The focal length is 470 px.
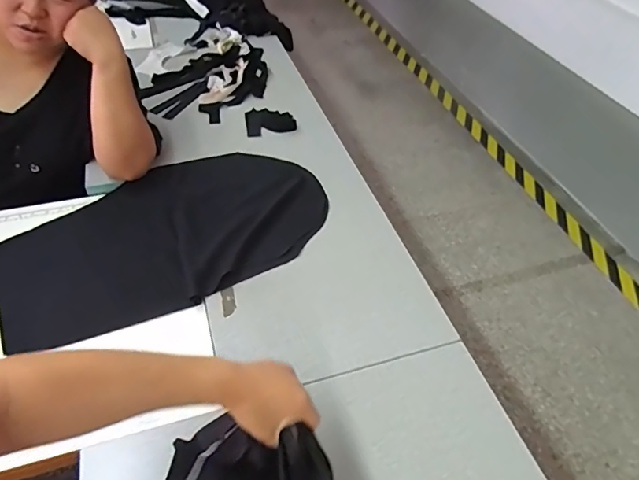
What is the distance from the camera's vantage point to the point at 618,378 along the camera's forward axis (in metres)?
1.591

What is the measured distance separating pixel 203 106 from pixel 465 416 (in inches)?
36.58

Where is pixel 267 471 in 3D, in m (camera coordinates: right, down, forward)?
(-0.064, 0.281, 0.587)

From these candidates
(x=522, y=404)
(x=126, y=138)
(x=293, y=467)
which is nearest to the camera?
(x=293, y=467)

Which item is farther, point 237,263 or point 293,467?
point 237,263

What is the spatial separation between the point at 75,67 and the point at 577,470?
164.3 centimetres

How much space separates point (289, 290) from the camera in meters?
0.846

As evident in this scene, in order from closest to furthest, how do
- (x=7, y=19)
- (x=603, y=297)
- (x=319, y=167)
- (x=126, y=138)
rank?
(x=7, y=19) < (x=126, y=138) < (x=319, y=167) < (x=603, y=297)

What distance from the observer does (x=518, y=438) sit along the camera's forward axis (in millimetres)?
701

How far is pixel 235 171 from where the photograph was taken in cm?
103.9

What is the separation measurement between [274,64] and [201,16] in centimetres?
42.5

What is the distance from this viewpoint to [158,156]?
41.10 inches

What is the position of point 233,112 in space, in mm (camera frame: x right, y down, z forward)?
(-224, -334, 1201)

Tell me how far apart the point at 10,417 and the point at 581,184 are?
2618 mm

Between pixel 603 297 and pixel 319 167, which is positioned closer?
pixel 319 167

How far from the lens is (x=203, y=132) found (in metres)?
1.132

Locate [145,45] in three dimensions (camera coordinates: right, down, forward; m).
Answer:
(-0.525, -0.588, 1.375)

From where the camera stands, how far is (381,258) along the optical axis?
3.019ft

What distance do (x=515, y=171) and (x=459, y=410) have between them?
1826mm

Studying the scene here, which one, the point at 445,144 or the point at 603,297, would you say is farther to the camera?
the point at 445,144

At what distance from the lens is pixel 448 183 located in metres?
2.178

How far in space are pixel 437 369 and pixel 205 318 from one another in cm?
39.3

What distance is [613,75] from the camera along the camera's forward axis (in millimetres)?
2013
